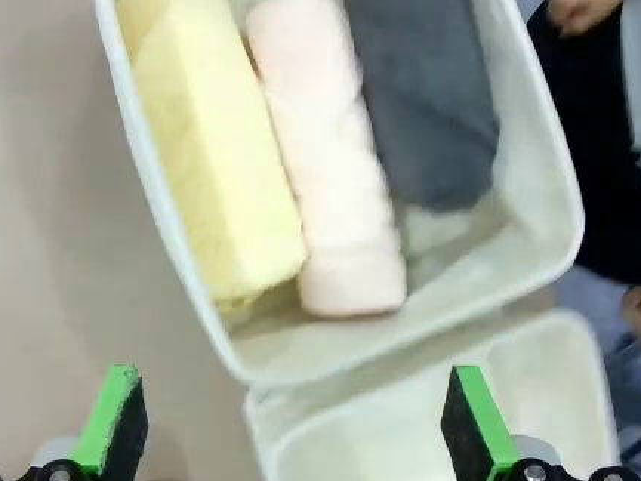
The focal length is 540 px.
how far away is pixel [45, 58] from the camera in this shot
Answer in cm. Just the number.
=> 35.1
The dark grey towel at [421, 58] — depth (cm)? Just the number.
=> 30.0
Estimate, in the real 3D scene, the distance from the dark grey towel at [421, 58] to the pink towel at [329, 156]. Answer in cm. Just the number.
=> 8.1
How far does pixel [317, 367] sit from the yellow towel at [207, 176] (cm)? Just the number.
=> 12.1
Between pixel [378, 391] and pixel [379, 438], what's the distance (cm)? Just the number.
=> 14.0
what depth is the yellow towel at [207, 176] at
Answer in cm. Just the number.
=> 29.4
